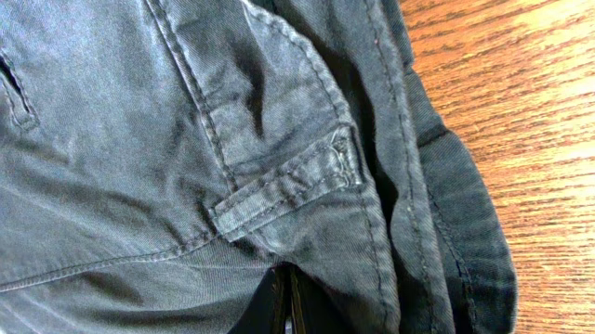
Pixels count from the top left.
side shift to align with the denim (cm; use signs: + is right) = -1.9
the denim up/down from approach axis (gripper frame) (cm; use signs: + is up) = 3.9
